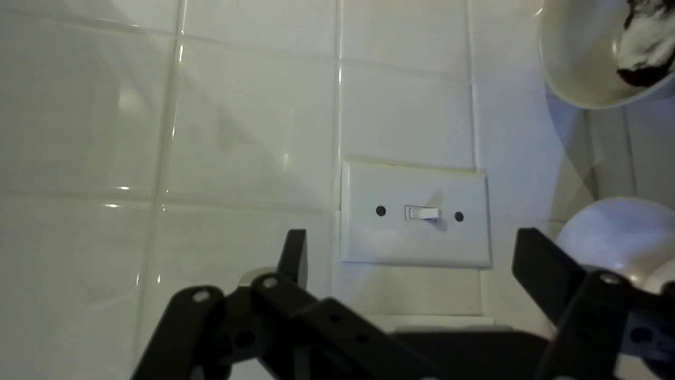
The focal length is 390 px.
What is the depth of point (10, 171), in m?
0.225
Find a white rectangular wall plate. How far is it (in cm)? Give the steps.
Position in the image: (364, 239)
Edge pixels: (414, 264), (419, 168)
Span in pixels = √((419 − 414)² + (264 − 168)²) = 96 px
Actual span ≈ 6.9 cm
Depth = focal length × actual span / span in pixels = 390 × 6.9 / 96 = 28.0 cm
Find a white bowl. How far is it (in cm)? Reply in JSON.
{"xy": [567, 79], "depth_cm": 29.5}
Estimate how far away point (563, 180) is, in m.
0.316
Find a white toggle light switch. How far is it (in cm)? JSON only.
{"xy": [423, 214], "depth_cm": 27.3}
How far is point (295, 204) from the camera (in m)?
0.260
